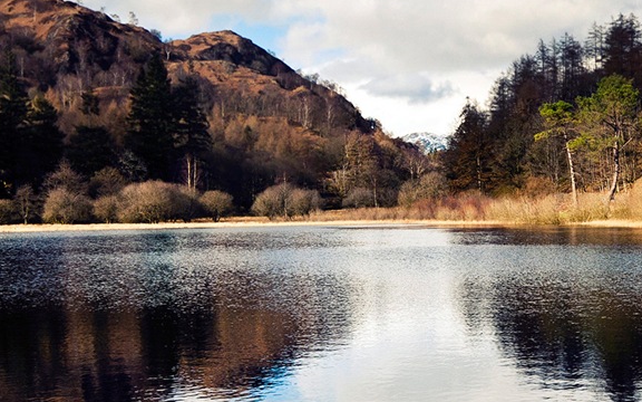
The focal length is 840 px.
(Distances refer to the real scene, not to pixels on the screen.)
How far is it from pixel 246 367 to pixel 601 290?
12.8m

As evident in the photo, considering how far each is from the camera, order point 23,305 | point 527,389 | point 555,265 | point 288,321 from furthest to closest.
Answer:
1. point 555,265
2. point 23,305
3. point 288,321
4. point 527,389

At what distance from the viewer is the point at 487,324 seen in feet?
64.1

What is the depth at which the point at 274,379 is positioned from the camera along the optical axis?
14729 mm

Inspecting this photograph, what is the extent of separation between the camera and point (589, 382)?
43.7ft

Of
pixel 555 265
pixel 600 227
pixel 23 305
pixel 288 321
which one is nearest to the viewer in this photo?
pixel 288 321

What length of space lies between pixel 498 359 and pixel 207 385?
17.4 ft

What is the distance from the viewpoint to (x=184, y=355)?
17.2m

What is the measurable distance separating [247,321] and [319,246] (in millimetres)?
28839

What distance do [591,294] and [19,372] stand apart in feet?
49.6

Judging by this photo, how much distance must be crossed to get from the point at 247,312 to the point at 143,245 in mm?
34232

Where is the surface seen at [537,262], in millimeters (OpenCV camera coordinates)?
(8977, 2586, 34010)

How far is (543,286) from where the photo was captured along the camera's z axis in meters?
26.1

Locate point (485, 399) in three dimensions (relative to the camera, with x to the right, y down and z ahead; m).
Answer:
(2.52, 3.03, 12.73)

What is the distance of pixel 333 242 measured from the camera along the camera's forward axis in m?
53.4

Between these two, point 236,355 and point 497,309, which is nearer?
point 236,355

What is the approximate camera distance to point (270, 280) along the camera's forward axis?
30.8m

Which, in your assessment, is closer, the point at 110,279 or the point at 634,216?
the point at 110,279

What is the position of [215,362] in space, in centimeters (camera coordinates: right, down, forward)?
(-192, 303, 1642)

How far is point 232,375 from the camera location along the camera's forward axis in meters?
15.1

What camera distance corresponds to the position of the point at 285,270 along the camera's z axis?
114ft

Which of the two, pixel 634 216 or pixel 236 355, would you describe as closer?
pixel 236 355

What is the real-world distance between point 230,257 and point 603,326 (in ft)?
88.1
